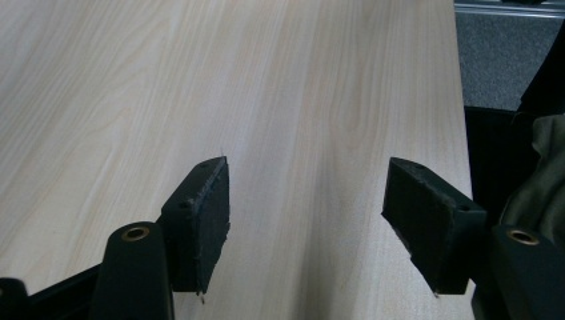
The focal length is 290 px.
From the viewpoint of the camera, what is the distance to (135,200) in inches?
7.13

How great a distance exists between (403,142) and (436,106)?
0.037 m

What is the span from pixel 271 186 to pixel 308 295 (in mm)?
65

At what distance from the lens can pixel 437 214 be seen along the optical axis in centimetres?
7.5

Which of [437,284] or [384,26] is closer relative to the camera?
[437,284]

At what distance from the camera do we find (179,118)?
0.674 feet

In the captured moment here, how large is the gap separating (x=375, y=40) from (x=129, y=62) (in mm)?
196

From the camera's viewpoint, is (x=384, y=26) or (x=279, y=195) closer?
(x=279, y=195)

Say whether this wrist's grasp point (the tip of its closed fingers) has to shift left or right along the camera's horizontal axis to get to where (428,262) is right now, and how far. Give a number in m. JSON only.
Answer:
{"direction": "right", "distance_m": 0.030}

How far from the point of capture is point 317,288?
0.499ft

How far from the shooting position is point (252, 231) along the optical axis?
16.7cm

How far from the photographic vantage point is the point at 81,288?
62 millimetres

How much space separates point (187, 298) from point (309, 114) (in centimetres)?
13.4

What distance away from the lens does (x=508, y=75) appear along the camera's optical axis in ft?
3.144

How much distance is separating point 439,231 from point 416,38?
0.641 feet

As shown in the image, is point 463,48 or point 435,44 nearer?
point 435,44

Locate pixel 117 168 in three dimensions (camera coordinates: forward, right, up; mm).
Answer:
(191, -110, -6)

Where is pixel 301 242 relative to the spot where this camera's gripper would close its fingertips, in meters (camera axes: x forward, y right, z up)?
(0.050, 0.001, -0.039)

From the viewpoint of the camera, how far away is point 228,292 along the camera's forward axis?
15.4 cm

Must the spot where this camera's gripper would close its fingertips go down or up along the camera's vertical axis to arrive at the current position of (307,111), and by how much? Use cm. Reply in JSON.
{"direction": "up", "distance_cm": 4.1}

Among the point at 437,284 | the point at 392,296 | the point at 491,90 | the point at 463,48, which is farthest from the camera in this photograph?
the point at 463,48

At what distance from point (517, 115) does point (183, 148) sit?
426mm

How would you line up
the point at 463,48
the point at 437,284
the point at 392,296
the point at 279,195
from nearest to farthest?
the point at 437,284 < the point at 392,296 < the point at 279,195 < the point at 463,48

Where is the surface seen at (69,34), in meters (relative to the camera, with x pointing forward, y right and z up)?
(0.252, -0.187, 0.111)

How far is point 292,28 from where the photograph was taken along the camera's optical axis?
236 millimetres

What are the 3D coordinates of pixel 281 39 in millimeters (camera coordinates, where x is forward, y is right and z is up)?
(231, -1, 97)

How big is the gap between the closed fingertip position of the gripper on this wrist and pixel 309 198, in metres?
0.062
